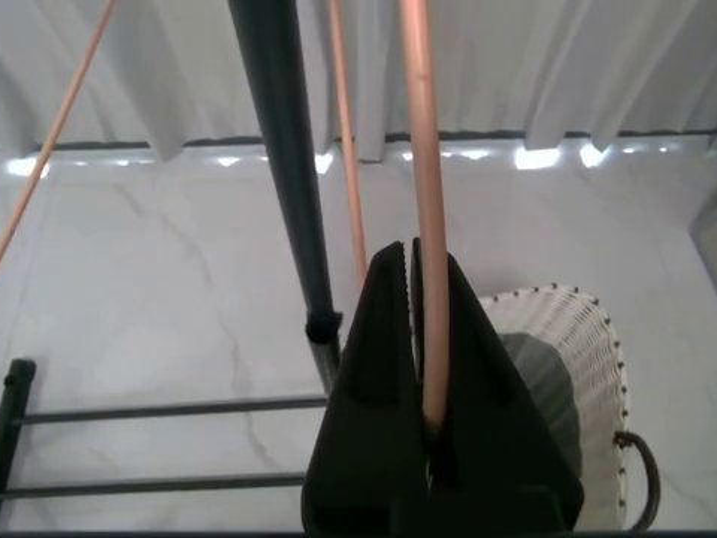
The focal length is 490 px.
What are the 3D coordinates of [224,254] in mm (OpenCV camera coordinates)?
(-335, -36, 1230)

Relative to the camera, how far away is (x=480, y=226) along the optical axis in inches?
50.15

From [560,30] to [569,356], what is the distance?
741mm

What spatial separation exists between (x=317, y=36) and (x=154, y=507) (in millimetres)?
1042

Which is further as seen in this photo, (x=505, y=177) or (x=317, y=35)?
(x=505, y=177)

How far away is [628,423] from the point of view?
618mm

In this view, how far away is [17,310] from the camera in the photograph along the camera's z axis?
116.4 cm

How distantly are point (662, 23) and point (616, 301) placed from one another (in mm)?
642

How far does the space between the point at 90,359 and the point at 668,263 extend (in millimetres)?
1444

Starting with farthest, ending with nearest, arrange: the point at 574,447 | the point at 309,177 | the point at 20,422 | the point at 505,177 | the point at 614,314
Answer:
the point at 505,177
the point at 614,314
the point at 20,422
the point at 574,447
the point at 309,177

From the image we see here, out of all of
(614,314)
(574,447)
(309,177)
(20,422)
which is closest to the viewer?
(309,177)

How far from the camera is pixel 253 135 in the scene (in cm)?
133.5

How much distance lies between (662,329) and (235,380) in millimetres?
1024

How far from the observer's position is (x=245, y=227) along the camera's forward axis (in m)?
1.261

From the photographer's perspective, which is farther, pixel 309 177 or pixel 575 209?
pixel 575 209

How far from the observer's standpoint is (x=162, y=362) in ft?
3.657

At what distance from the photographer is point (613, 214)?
129.3 centimetres

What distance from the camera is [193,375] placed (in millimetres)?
1103

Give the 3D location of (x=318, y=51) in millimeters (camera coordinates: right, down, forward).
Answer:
(-87, -485, 1081)

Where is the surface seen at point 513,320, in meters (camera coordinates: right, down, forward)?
(0.254, 0.084, 0.788)

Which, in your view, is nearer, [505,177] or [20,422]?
[20,422]

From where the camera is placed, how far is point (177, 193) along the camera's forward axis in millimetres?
1299

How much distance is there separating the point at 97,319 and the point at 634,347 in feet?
4.188
